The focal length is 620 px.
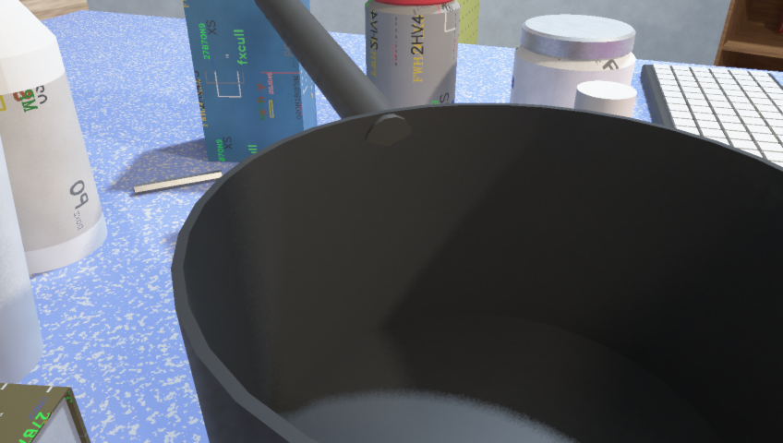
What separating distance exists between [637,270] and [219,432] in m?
0.199

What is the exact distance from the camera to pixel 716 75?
0.633 m

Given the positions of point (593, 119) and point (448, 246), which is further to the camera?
point (448, 246)

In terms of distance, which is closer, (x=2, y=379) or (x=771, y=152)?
(x=2, y=379)

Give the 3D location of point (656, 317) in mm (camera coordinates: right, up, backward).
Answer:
(116, -42, -270)

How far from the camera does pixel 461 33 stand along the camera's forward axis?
2.414 metres

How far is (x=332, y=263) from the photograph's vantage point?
0.270 meters

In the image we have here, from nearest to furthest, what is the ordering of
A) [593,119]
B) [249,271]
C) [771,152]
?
[249,271]
[593,119]
[771,152]

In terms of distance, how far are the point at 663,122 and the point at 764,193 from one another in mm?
336

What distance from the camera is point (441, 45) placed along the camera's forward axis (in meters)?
0.462

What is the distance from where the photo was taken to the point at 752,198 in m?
0.220

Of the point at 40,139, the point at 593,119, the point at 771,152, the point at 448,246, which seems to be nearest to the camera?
the point at 593,119

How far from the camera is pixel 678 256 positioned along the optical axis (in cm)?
25.3

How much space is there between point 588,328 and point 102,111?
49.4 cm

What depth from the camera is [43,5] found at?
0.918 m

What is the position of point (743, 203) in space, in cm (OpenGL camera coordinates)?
(12.8, 0.7, -22.3)

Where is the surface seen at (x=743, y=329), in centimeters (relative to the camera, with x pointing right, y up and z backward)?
(13.2, -4.0, -23.1)

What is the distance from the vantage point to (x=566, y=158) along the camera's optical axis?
0.267m

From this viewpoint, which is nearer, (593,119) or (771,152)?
(593,119)

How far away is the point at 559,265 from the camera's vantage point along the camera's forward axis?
0.958 feet

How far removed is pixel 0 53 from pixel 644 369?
34.1 cm

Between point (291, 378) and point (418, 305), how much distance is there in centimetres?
7.5

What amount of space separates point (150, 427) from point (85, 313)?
0.096 meters
